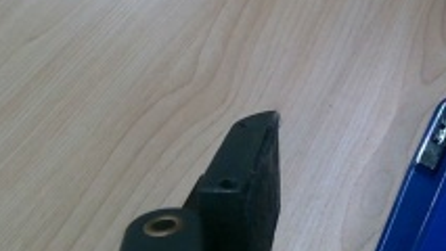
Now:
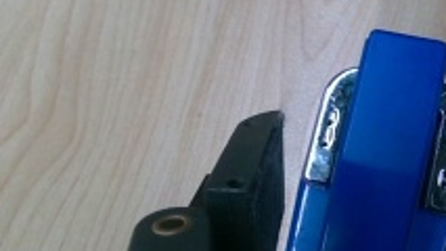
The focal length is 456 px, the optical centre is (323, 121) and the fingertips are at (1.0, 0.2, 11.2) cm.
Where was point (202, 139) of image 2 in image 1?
[329, 123]
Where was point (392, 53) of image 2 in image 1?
out of view
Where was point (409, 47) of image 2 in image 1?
out of view
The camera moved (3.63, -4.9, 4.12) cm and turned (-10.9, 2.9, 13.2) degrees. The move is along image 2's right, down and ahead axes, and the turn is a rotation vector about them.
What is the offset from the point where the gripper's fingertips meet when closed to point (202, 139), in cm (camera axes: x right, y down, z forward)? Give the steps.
Match in image 1: (329, 123)
Lens distortion: small
With the camera's turn undone = (329, 123) rotated by (10.9, -2.9, -13.2) degrees = (296, 37)
Parallax in y = 37 − 139 = -102 px
Pixels from centre = 37 − 121 = -84 px
Depth = (focal length × move down − pixels from centre × move ahead) ÷ parallax = (456 × (-4.9) − (-84) × 4.12) ÷ (-102) = (-2234.4 − (-346.08)) ÷ (-102) = -1888.32 ÷ (-102) = 18.5 cm
Right of the camera = (x − centre x) × depth ÷ focal length = (202 − 323) × 18.5 ÷ 456 = -4.9 cm
Down from the camera = (y − centre y) × depth ÷ focal length = (139 − 121) × 18.5 ÷ 456 = 0.7 cm
From the fingertips = (right, down, depth) − fingertips = (-4.9, 0.7, 18.5) − (1.0, 0.2, 11.2) = (-5.9, 0.5, 7.3) cm
Between the fingers? no
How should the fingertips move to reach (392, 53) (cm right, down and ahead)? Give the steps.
Match in image 1: out of view, so can't triangulate
Depth by eye ≈ 12.8 cm
Right of the camera = (x − centre x) × depth ÷ focal length = (392 − 323) × 12.8 ÷ 456 = 1.9 cm
Down from the camera = (y − centre y) × depth ÷ focal length = (53 − 121) × 12.8 ÷ 456 = -1.9 cm
From the fingertips = (right, down, depth) − fingertips = (1.9, -1.9, 12.8) − (1.0, 0.2, 11.2) = (0.9, -2.1, 1.6) cm
Between the fingers? no
